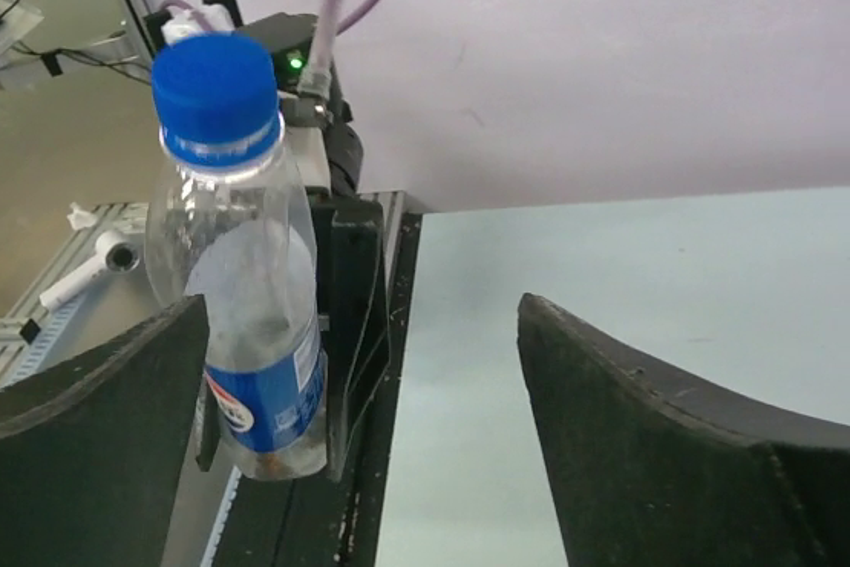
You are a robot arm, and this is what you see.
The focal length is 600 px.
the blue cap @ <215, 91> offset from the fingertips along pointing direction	0.035 metres
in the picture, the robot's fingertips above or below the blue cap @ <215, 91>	below
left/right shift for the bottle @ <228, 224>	0.037 metres left
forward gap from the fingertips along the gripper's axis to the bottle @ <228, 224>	0.027 metres
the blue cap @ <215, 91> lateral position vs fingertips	0.035 metres left
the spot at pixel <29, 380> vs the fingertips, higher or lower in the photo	lower
